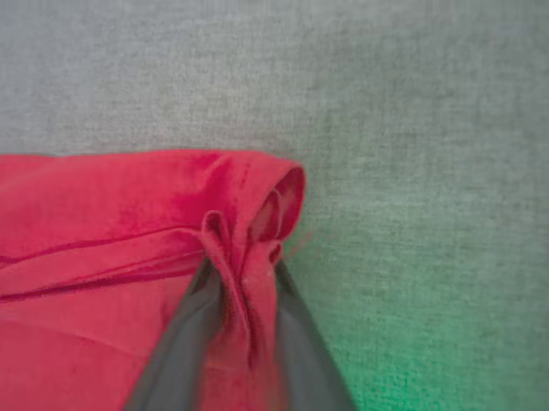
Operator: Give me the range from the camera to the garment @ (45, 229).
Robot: 97 mm or so.
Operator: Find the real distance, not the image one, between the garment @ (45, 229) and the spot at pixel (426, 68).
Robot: ~147 mm
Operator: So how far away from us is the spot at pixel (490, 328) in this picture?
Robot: I'd say 86 mm.
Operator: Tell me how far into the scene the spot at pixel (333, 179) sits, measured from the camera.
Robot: 95 mm.
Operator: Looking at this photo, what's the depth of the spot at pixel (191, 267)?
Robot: Close to 92 mm.
